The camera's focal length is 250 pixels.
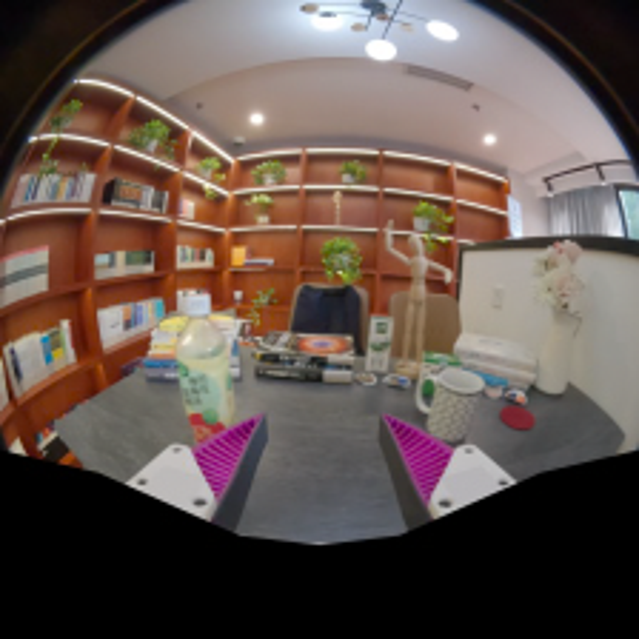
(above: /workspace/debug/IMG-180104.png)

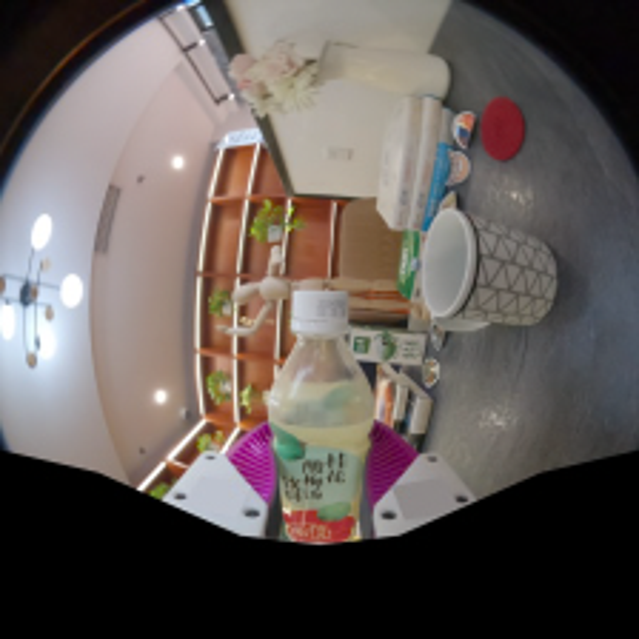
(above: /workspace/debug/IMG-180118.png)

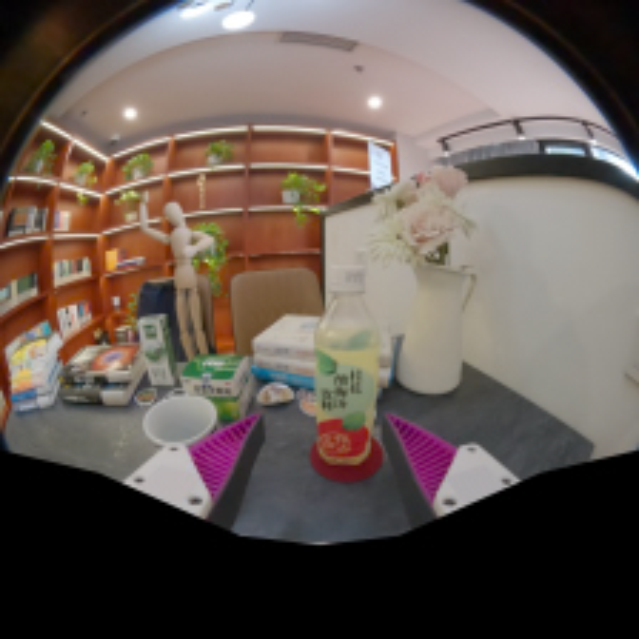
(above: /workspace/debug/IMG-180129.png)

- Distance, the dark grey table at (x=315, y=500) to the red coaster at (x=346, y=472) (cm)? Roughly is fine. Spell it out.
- five centimetres
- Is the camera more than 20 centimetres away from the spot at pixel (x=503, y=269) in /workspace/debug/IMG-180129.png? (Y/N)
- Y
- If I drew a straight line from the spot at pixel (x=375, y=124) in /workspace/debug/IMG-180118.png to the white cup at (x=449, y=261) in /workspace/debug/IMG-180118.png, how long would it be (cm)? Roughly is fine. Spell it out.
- sixty-five centimetres
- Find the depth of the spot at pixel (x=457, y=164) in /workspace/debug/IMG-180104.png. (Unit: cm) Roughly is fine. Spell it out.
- one hundred ninety-seven centimetres
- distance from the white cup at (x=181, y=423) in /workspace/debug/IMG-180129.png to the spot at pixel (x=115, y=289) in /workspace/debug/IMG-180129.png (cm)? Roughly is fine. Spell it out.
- two hundred seventy-four centimetres
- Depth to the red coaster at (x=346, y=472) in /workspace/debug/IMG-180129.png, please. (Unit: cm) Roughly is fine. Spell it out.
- twenty-three centimetres
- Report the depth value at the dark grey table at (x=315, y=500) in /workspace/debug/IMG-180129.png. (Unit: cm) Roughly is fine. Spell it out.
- twenty centimetres
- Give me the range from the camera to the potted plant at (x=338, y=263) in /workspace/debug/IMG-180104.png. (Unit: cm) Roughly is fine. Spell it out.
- two hundred thirty-six centimetres
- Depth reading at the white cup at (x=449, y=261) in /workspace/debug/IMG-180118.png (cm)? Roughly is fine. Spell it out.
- eighteen centimetres
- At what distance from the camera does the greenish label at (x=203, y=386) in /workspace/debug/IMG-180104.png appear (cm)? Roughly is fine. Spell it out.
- twenty-six centimetres
